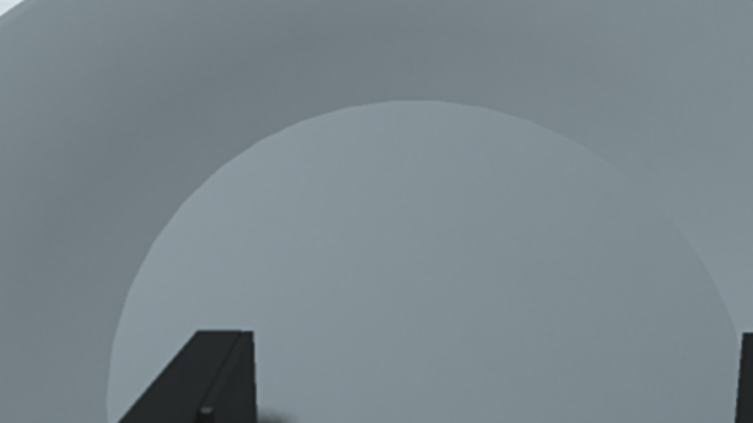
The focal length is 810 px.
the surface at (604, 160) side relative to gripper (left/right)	right
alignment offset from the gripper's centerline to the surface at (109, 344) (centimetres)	left 6.8 and up 0.1
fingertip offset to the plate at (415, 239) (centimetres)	left 1.4, up 1.4 and forward 3.4
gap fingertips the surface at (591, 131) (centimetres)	7.0
